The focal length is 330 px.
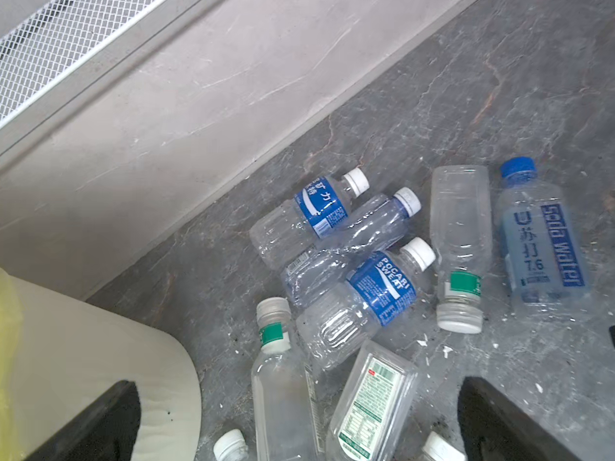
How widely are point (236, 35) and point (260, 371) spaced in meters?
0.374

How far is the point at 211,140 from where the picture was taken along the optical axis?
0.486 m

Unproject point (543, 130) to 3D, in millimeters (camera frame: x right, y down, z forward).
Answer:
(294, -118, 409)

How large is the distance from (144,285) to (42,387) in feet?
0.964

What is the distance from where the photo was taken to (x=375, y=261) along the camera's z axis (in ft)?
1.149

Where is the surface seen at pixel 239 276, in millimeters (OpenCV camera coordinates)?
(-96, 59, 461)

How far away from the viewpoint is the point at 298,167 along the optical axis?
502mm

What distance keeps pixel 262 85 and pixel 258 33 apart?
0.224ft

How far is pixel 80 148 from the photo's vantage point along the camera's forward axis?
39.6 centimetres

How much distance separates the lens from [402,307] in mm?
341

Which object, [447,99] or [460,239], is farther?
[447,99]

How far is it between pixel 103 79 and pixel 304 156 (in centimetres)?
27.6

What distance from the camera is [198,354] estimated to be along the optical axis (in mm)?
435

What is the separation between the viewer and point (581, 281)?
0.950ft

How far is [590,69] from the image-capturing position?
1.380 feet

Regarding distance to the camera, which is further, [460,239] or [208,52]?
[208,52]

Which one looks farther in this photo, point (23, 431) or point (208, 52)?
point (208, 52)
